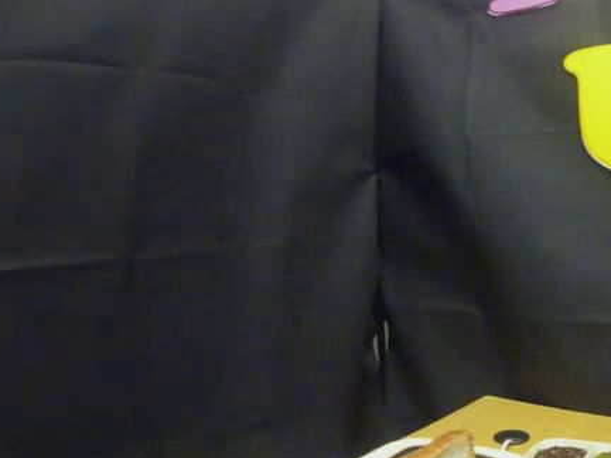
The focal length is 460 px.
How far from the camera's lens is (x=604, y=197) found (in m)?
0.68

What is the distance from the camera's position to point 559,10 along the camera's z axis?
79.9cm

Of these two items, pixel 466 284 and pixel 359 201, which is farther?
pixel 359 201

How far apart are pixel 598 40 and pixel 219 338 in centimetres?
98.6

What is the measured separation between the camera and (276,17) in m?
0.97

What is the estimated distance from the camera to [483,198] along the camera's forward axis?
86.6 centimetres

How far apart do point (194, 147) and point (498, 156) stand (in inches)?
23.29

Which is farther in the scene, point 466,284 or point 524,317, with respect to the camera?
point 466,284

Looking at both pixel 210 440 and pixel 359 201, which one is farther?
pixel 359 201

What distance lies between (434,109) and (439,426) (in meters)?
0.75

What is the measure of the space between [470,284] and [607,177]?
0.37 m

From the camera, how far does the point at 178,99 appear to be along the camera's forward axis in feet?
2.79

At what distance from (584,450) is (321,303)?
2.080 feet

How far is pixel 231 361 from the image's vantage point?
85.7 centimetres

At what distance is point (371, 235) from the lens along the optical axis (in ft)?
3.51

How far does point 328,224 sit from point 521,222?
40.6cm

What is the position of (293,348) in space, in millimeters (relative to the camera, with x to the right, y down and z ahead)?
(-33, 274, 931)

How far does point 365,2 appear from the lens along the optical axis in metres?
1.11

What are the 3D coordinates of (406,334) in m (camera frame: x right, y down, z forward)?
(0.226, 0.275, 1.016)

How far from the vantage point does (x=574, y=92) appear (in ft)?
2.46

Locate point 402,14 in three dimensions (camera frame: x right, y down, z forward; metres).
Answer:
(0.192, -0.656, 1.100)
